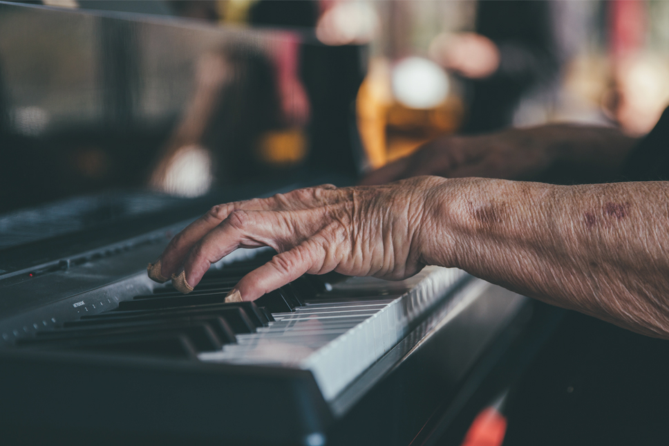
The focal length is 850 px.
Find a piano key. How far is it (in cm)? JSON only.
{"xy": [139, 332], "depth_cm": 35.6}
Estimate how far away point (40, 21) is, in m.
0.442
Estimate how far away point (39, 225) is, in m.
0.453
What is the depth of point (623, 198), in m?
0.400
